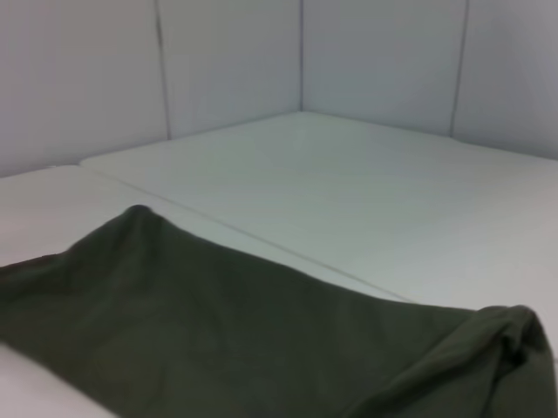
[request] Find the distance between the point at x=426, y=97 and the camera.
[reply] 106.6 cm.
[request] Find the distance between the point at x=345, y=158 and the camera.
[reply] 94.0 cm.
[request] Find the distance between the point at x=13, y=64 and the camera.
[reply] 80.2 cm.
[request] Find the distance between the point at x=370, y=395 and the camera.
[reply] 37.5 cm.
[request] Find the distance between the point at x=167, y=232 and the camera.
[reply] 60.8 cm.
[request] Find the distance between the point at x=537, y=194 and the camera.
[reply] 76.6 cm.
